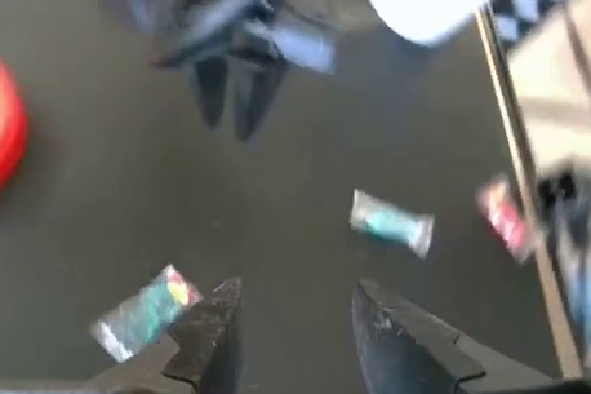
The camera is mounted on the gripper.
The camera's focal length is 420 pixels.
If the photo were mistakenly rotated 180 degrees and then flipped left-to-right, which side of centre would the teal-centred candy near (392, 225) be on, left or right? right
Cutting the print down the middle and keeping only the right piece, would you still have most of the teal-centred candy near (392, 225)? yes
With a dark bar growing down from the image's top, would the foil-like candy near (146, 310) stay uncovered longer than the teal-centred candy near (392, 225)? yes
